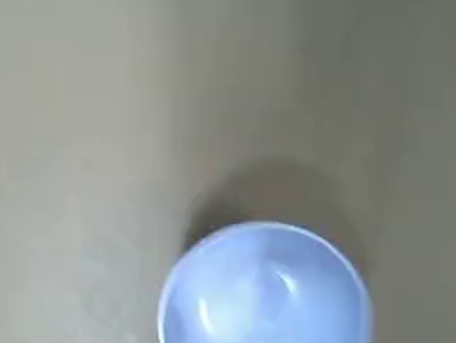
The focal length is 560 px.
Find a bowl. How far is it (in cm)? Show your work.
Location: (264, 310)
Edge pixels: (158, 324), (372, 324)
Apparent size = 372 - 158 = 214 px
True size ≈ 13.9 cm
Depth = focal length · true size / apparent size = 560 · 13.9 / 214 = 36.4 cm
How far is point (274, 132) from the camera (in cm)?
38.8
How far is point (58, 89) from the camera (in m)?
0.39
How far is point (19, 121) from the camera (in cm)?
39.6
